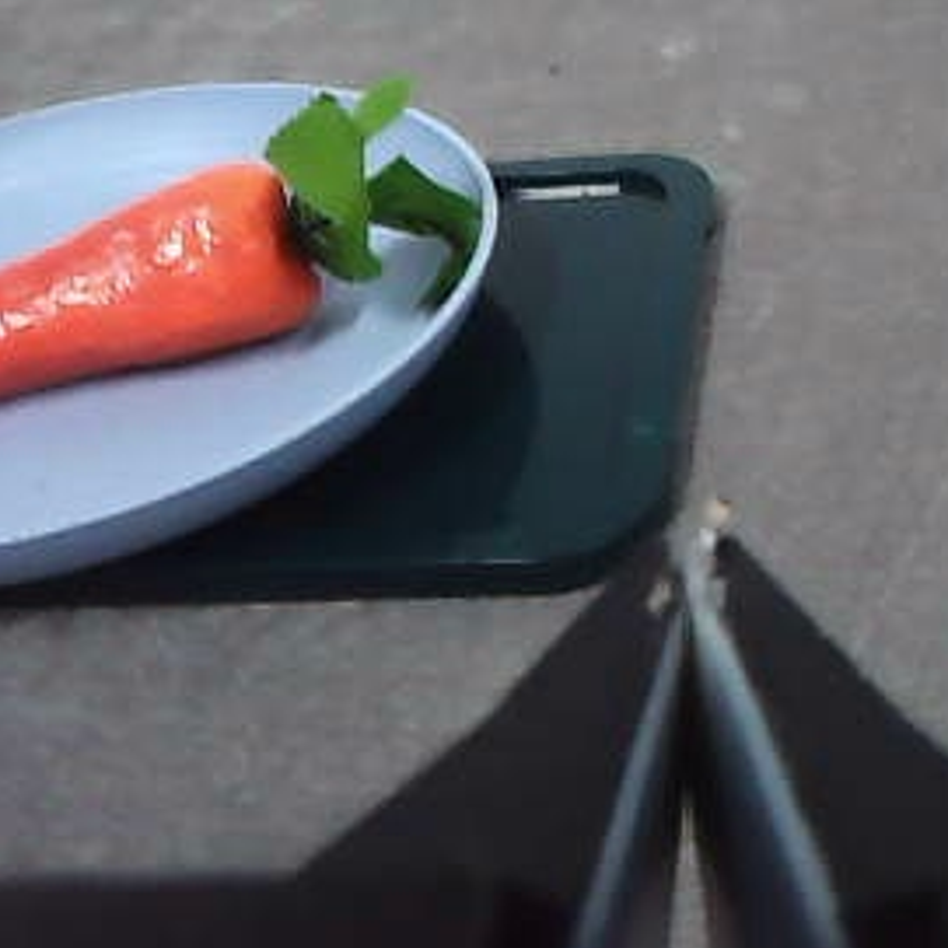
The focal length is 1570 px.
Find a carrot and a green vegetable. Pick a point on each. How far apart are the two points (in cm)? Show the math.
Carrot: pixel (190, 274), depth: about 34.5 cm
Green vegetable: pixel (316, 152), depth: about 33.7 cm
Offset across the image: about 3.9 cm
Depth offset = 34.5 - 33.7 = 0.8 cm
Distance = sqrt(offset across the image^2 + depth offset^2) = sqrt(3.9^2 + 0.8^2) = 4.0 cm
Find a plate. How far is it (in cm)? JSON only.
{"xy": [89, 470], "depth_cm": 33.5}
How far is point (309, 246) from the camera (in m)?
0.35
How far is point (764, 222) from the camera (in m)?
0.41
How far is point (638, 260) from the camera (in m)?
0.39
